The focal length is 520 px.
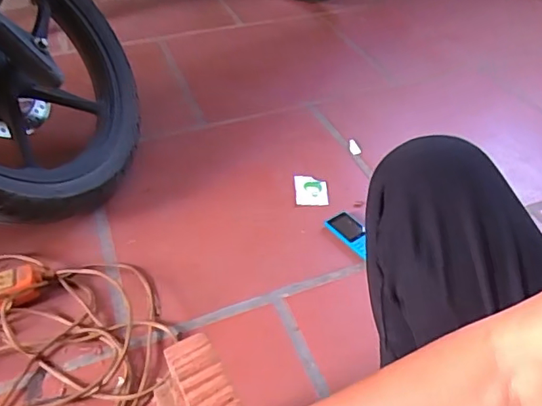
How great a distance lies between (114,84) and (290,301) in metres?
0.559

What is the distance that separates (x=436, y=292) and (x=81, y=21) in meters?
0.891

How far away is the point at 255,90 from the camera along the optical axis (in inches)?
51.71

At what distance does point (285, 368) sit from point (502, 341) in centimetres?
43.3

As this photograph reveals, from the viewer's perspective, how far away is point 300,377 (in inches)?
27.92

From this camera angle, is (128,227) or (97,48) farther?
(97,48)

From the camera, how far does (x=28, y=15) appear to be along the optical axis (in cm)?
164.7

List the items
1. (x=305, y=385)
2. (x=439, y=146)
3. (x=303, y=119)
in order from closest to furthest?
(x=439, y=146) < (x=305, y=385) < (x=303, y=119)

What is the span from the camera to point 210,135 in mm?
1162

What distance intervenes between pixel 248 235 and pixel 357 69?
746 millimetres

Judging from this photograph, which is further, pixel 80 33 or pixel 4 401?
pixel 80 33

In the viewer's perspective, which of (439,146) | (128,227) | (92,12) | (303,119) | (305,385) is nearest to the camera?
(439,146)

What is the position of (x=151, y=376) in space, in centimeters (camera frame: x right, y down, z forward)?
(-16.1, 23.5, 72.8)

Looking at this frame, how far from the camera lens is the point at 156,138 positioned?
3.613 feet

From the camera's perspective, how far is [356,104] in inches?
51.40

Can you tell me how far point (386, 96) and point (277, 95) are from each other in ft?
0.991

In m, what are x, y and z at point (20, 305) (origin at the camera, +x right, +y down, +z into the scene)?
(-0.368, 0.150, 0.803)

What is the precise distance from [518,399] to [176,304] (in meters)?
0.591

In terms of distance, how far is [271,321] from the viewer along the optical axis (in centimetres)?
79.1

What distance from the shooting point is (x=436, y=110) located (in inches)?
51.73

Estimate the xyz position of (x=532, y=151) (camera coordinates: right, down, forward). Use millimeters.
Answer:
(589, -117, 1133)

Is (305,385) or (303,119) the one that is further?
(303,119)

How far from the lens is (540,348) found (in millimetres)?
299
